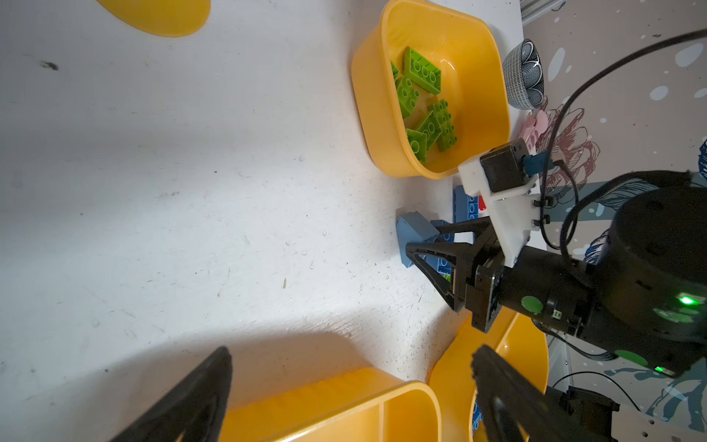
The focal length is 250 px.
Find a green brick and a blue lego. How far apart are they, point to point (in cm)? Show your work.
Green brick: at (416, 137), depth: about 28.1 cm
Blue lego: at (413, 227), depth: about 29.4 cm
Offset in the image plane: about 9.6 cm
Depth offset = 29.4 - 28.1 = 1.3 cm
Straight-line distance = sqrt(offset in the image plane^2 + depth offset^2) = sqrt(9.6^2 + 1.3^2) = 9.7 cm
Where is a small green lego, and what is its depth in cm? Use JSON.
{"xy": [408, 94], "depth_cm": 29.4}
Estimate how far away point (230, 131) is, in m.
0.197
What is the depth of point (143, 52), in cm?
16.6
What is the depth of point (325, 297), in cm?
24.1
